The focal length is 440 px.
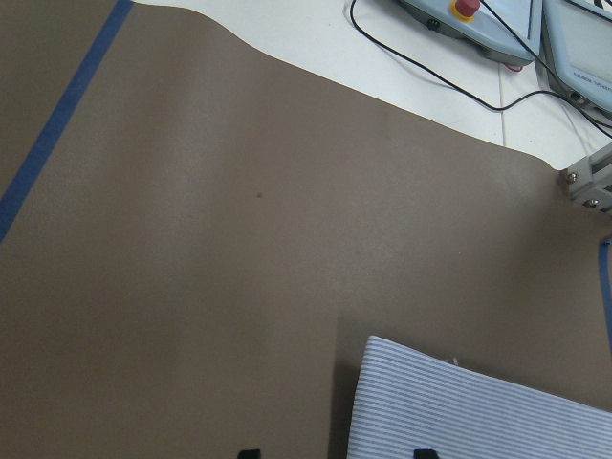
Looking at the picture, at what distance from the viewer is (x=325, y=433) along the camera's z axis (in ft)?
0.755

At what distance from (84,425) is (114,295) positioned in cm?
6.0

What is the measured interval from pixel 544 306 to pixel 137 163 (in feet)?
0.951

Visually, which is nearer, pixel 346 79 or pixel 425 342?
pixel 425 342

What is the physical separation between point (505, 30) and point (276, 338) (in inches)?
21.82

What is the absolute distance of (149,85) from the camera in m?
0.282

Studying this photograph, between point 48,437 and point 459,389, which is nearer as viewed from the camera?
point 48,437

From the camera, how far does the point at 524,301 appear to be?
1.026ft

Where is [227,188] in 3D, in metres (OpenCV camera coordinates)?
(-0.048, -0.026, 0.270)

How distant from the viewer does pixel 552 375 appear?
0.966ft

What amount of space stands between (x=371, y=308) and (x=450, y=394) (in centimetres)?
6.8

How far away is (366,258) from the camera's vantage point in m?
0.283

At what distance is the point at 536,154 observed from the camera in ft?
1.829

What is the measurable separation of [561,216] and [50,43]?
39.2 centimetres

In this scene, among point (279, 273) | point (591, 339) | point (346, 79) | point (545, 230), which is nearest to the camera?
point (279, 273)

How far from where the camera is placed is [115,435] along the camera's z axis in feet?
0.652

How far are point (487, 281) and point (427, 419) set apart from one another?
10.8cm

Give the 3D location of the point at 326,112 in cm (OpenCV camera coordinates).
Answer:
(1.5, -8.7, 32.5)

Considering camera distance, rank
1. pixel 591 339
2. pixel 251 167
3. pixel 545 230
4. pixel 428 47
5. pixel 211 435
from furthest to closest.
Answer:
pixel 428 47
pixel 545 230
pixel 591 339
pixel 251 167
pixel 211 435

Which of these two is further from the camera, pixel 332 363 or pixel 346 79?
pixel 346 79

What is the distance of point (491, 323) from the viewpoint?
11.62 inches

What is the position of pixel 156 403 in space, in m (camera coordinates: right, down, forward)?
(-0.071, 0.081, 0.210)

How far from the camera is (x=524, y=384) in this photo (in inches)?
11.19
